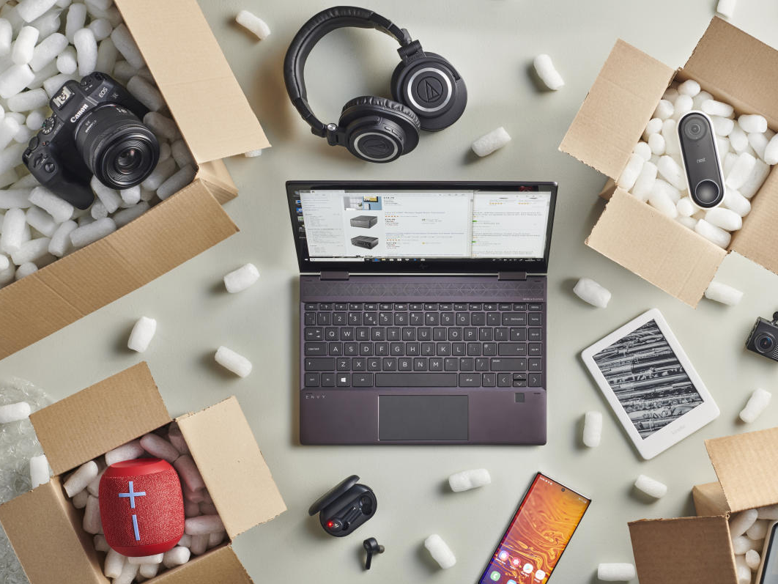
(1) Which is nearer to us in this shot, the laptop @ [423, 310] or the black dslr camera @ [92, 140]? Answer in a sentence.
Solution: The black dslr camera is nearer the lens.
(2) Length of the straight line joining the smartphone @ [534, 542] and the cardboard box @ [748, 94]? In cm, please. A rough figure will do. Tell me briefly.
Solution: Close to 58 centimetres.
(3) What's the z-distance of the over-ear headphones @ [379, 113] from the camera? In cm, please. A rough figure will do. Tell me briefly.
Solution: Looks like 101 centimetres.
